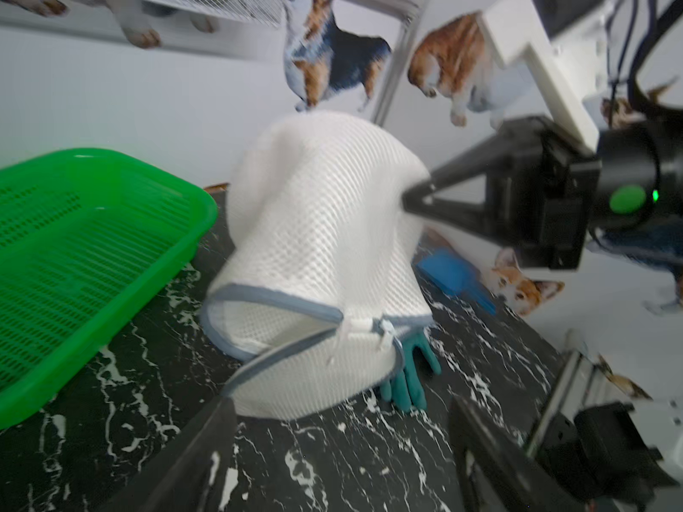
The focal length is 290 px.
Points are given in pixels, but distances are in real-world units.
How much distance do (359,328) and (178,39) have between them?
1.746ft

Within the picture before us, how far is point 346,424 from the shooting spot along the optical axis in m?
0.396

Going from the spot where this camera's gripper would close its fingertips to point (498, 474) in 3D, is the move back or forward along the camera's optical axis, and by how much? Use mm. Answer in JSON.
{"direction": "back", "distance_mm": 23}

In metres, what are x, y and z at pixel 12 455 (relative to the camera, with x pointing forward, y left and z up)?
(0.284, 0.320, -0.182)

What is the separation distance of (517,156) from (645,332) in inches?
25.53

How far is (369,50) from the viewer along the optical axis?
27.89 inches

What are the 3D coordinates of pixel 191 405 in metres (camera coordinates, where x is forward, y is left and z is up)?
(0.356, 0.185, -0.172)

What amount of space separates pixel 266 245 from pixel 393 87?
2.688ft

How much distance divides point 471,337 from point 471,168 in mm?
466

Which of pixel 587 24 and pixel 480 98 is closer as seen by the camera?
pixel 587 24

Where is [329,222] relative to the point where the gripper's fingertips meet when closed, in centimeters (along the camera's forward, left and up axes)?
(5.9, 0.8, 6.6)

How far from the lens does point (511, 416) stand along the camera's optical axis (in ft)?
1.574

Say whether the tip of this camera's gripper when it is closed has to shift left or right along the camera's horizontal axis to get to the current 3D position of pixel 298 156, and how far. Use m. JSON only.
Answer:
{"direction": "left", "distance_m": 0.027}

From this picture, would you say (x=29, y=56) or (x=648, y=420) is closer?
(x=648, y=420)

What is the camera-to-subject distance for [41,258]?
0.419m

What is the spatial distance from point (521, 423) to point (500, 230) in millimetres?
431

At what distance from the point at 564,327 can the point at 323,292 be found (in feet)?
2.458

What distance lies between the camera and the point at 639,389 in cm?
59.1

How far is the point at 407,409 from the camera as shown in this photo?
0.418m

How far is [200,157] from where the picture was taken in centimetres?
60.4

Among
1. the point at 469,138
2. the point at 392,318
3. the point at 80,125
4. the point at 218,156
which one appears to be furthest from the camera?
the point at 469,138

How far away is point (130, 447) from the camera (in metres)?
0.314

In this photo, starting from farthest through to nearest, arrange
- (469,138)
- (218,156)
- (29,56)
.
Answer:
(469,138) > (218,156) > (29,56)

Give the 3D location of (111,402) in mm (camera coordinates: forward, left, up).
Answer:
(335, 266, -158)

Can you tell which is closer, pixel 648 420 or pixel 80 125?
pixel 648 420

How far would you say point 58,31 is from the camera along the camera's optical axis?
1.226ft

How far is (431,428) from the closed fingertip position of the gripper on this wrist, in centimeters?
40.4
